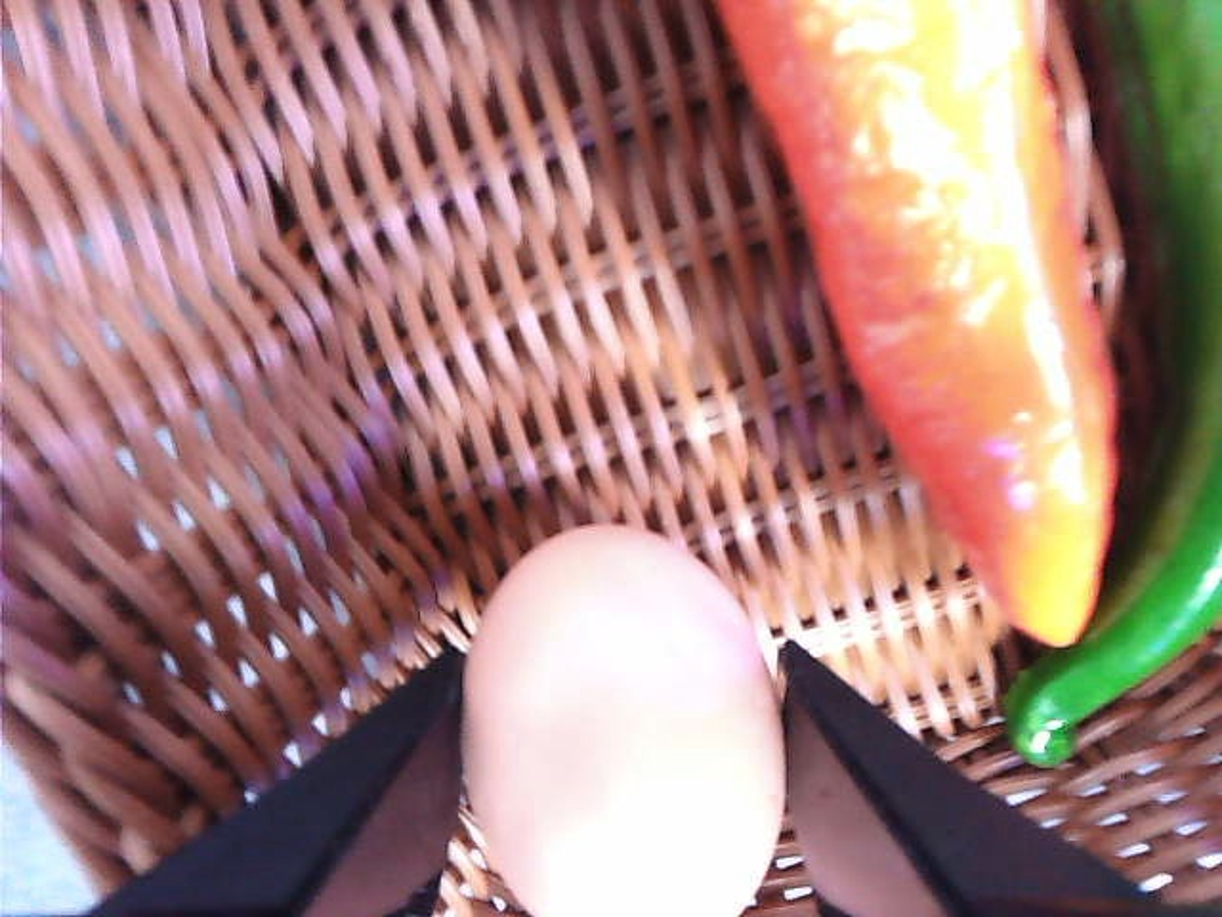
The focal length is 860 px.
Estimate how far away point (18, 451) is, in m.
0.09
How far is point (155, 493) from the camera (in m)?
0.10
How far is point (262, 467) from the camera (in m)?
0.12
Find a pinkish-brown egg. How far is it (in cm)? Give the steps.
Position in the image: (621, 725)
Edges: (464, 721), (778, 721)
Size in the image = 778 − 464 = 314 px
True size ≈ 4.0 cm
Distance = focal length × true size / size in the image = 860 × 4.0 / 314 = 11.0 cm
